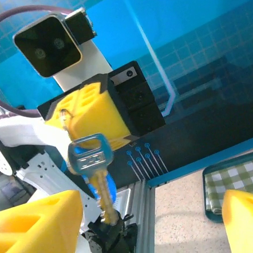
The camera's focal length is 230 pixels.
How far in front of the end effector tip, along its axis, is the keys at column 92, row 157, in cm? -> 3.6 cm
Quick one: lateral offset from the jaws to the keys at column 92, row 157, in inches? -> left 1.3 in
